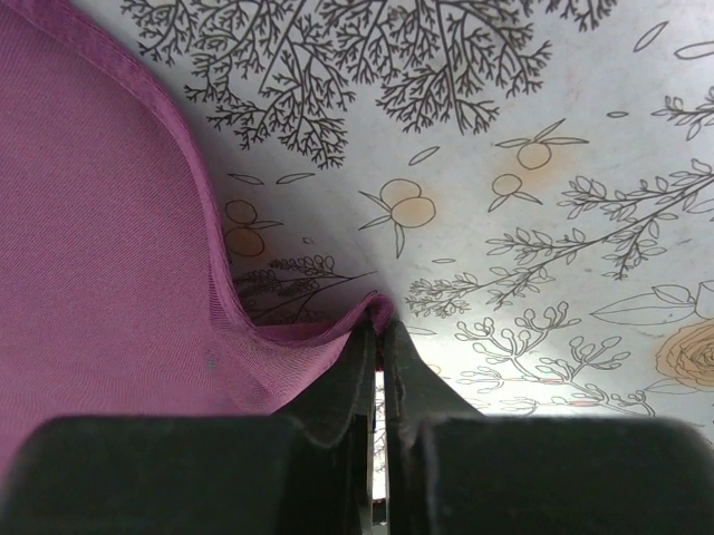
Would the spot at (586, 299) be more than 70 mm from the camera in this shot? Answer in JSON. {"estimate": true}
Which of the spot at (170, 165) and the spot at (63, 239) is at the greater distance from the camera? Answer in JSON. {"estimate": "spot at (63, 239)"}
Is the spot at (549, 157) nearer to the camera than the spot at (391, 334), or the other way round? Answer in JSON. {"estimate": "spot at (549, 157)"}
